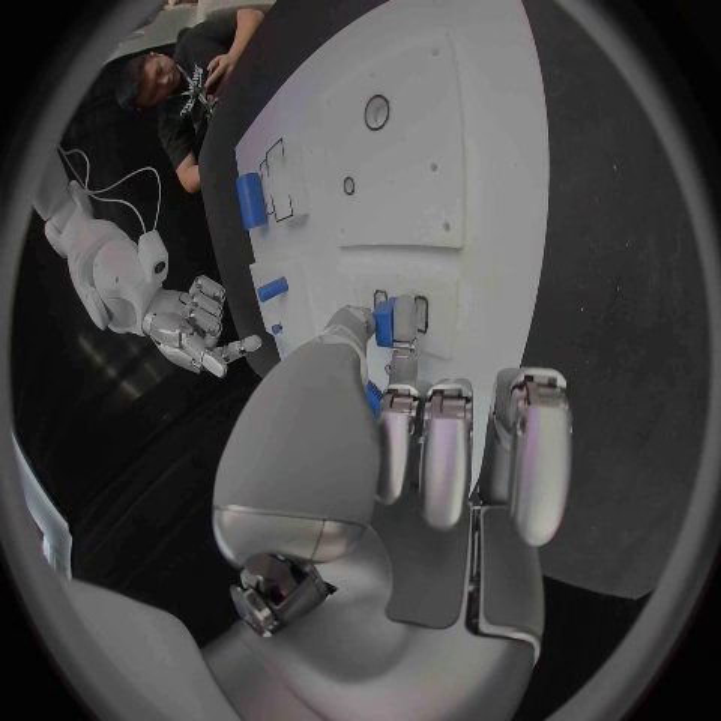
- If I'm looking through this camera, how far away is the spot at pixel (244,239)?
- 31.8 cm.
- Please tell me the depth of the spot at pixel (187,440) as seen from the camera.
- 79.1 cm.
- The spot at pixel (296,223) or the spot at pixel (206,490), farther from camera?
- The spot at pixel (206,490).
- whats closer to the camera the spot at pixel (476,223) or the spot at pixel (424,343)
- The spot at pixel (476,223).
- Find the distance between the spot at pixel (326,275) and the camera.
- 21.1 cm.
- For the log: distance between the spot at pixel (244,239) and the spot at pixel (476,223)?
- 38.1 cm.
